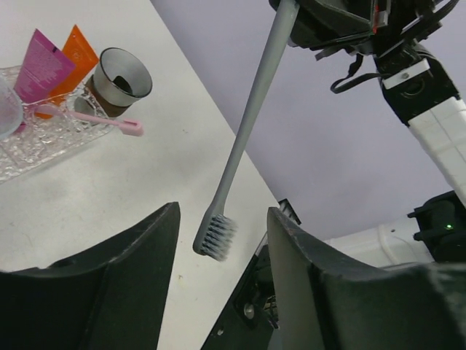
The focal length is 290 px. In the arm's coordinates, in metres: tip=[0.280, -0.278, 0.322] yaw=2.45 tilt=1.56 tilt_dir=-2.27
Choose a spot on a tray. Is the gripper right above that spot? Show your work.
Tray: pixel (36, 152)
Where the gripper would land: (24, 307)
Gap right in the picture ≈ -0.067 m, after correcting for the viewing angle (in raw pixels, the point is right of the landing spot)
Gap up in the picture ≈ 0.181 m
Picture right, in the arm's axes = (cos(yaw), sin(yaw)) = (cos(2.45), sin(2.45)) = (-0.770, 0.638)
Picture up, in the arm's axes = (-sin(yaw), cos(yaw)) = (-0.638, -0.770)
Move = gap right * picture right + gap up * picture up = -0.067 * (-0.770, 0.638) + 0.181 * (-0.638, -0.770) = (-0.064, -0.182) m
New position = tip + move = (0.280, -0.278) + (-0.064, -0.182) = (0.216, -0.460) m
Length of the move = sqrt((-0.064)^2 + (-0.182)^2) = 0.193 m
Lined up (within 0.02 m)? 0.193 >= 0.02, so no
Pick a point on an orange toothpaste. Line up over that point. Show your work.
Orange toothpaste: pixel (79, 50)
Where the gripper would land: (24, 307)
Gap right in the picture ≈ -0.092 m, after correcting for the viewing angle (in raw pixels, the point is right of the landing spot)
Gap up in the picture ≈ 0.233 m
Picture right, in the arm's axes = (cos(yaw), sin(yaw)) = (cos(2.45), sin(2.45)) = (-0.770, 0.638)
Picture up, in the arm's axes = (-sin(yaw), cos(yaw)) = (-0.638, -0.770)
Move = gap right * picture right + gap up * picture up = -0.092 * (-0.770, 0.638) + 0.233 * (-0.638, -0.770) = (-0.078, -0.238) m
New position = tip + move = (0.280, -0.278) + (-0.078, -0.238) = (0.202, -0.516) m
Length of the move = sqrt((-0.078)^2 + (-0.238)^2) = 0.250 m
Already lined up (within 0.02 m)? 0.250 >= 0.02, so no
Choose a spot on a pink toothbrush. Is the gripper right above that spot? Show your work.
Pink toothbrush: pixel (94, 119)
Where the gripper would land: (24, 307)
Gap right in the picture ≈ -0.035 m, after correcting for the viewing angle (in raw pixels, the point is right of the landing spot)
Gap up in the picture ≈ 0.206 m
Picture right, in the arm's axes = (cos(yaw), sin(yaw)) = (cos(2.45), sin(2.45)) = (-0.770, 0.638)
Picture up, in the arm's axes = (-sin(yaw), cos(yaw)) = (-0.638, -0.770)
Move = gap right * picture right + gap up * picture up = -0.035 * (-0.770, 0.638) + 0.206 * (-0.638, -0.770) = (-0.104, -0.181) m
New position = tip + move = (0.280, -0.278) + (-0.104, -0.181) = (0.176, -0.459) m
Length of the move = sqrt((-0.104)^2 + (-0.181)^2) = 0.209 m
Lined up (within 0.02 m)? 0.209 >= 0.02, so no
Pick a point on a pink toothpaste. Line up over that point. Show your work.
Pink toothpaste: pixel (41, 61)
Where the gripper would land: (24, 307)
Gap right in the picture ≈ -0.112 m, after correcting for the viewing angle (in raw pixels, the point is right of the landing spot)
Gap up in the picture ≈ 0.194 m
Picture right, in the arm's axes = (cos(yaw), sin(yaw)) = (cos(2.45), sin(2.45)) = (-0.770, 0.638)
Picture up, in the arm's axes = (-sin(yaw), cos(yaw)) = (-0.638, -0.770)
Move = gap right * picture right + gap up * picture up = -0.112 * (-0.770, 0.638) + 0.194 * (-0.638, -0.770) = (-0.038, -0.221) m
New position = tip + move = (0.280, -0.278) + (-0.038, -0.221) = (0.242, -0.499) m
Length of the move = sqrt((-0.038)^2 + (-0.221)^2) = 0.224 m
Already lined up (within 0.02 m)? 0.224 >= 0.02, so no
